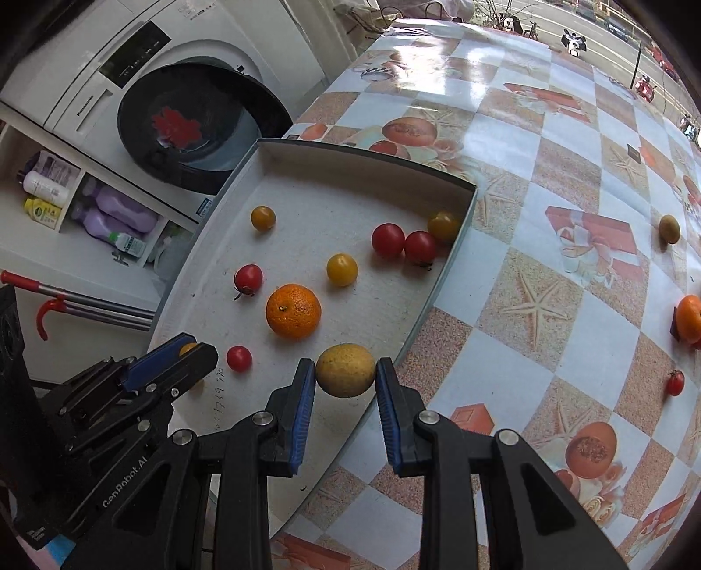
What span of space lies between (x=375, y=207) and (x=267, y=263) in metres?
0.10

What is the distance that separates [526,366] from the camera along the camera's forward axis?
137 mm

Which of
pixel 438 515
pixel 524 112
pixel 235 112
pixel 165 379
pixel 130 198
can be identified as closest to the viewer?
pixel 438 515

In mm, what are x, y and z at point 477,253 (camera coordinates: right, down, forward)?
(91, -31, 166)

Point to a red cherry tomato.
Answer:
(676,382)

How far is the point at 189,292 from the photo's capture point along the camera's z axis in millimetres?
241

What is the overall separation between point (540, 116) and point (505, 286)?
193mm

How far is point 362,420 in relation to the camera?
0.14 meters

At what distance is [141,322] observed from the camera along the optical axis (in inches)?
18.17

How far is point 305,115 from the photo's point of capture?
0.869 ft

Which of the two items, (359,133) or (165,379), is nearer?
(165,379)

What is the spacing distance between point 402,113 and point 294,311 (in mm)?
216

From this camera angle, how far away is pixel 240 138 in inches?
25.69

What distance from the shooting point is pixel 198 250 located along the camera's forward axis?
229mm

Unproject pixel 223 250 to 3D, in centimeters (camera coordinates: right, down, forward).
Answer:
(-11.9, -4.9, 24.5)

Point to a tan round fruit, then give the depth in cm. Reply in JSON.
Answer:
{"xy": [345, 371], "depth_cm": 11.1}

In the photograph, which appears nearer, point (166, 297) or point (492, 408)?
point (492, 408)

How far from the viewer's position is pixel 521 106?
6.77 inches

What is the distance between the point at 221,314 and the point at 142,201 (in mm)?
746

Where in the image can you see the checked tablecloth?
(570,184)
